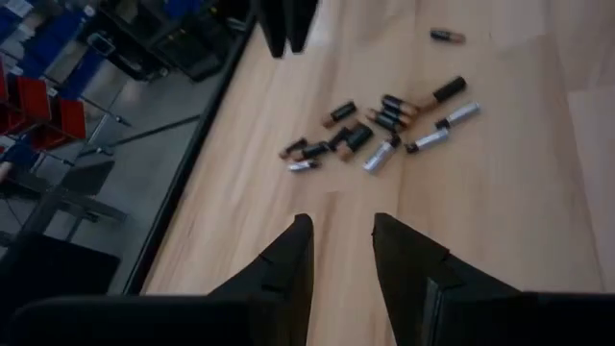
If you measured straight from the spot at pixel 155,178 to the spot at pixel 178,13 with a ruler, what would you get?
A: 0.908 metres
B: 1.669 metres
B: 1.669 metres
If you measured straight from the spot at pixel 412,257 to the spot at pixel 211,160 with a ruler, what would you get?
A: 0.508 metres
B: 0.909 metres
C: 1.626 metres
A: 0.508 metres
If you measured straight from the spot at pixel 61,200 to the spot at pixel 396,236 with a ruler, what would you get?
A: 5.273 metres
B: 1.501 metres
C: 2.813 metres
C: 2.813 metres
